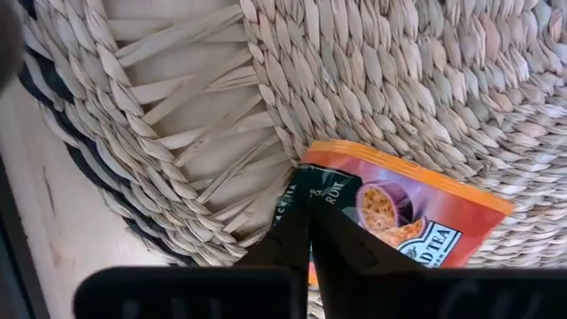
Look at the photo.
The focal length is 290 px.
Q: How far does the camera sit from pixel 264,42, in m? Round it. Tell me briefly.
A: The distance between the lens and pixel 264,42 is 0.08 m.
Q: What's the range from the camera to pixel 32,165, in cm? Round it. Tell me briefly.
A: The range from the camera to pixel 32,165 is 9 cm.
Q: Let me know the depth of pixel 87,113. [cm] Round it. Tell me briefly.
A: The depth of pixel 87,113 is 9 cm.
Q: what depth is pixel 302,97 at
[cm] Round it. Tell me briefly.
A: The camera is separated from pixel 302,97 by 9 cm.
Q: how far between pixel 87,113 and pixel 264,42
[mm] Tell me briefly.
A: In the real scene, pixel 87,113 and pixel 264,42 are separated by 57 mm, point to point.
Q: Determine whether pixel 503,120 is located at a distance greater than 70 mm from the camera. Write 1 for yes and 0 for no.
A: 1
